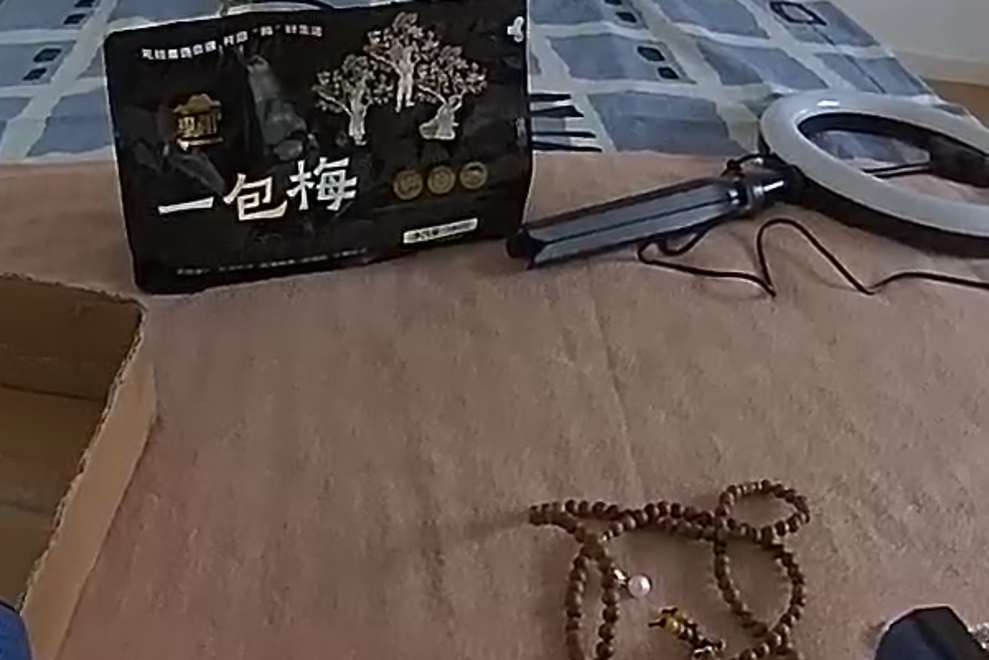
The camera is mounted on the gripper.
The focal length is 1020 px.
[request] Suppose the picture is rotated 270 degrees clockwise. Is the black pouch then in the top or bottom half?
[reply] Bottom
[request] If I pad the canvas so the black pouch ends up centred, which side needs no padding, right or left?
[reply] Right
